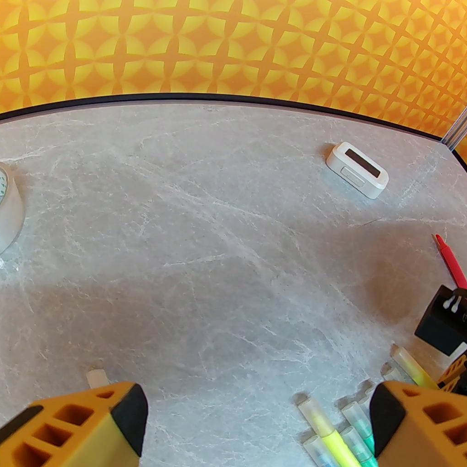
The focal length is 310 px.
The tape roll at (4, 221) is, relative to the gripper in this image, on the left.
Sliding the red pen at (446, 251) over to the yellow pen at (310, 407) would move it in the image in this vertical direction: down.
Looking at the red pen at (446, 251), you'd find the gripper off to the left in this shot.
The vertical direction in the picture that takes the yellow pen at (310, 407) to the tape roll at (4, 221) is up.
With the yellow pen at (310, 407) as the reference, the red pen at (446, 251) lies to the right in the picture.
